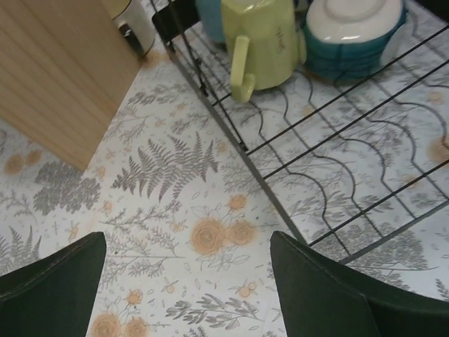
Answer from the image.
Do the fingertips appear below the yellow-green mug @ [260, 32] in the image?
Yes.
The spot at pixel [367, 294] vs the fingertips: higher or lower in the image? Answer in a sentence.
The spot at pixel [367, 294] is lower in the image.
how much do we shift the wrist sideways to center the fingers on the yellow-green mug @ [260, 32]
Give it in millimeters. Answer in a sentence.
Measured sideways from the fingers, the position of the yellow-green mug @ [260, 32] is 73mm right.
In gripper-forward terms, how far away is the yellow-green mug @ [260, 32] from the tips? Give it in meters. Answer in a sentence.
Moving straight along its axis, the tool tip reaches the level of the yellow-green mug @ [260, 32] after 0.261m.
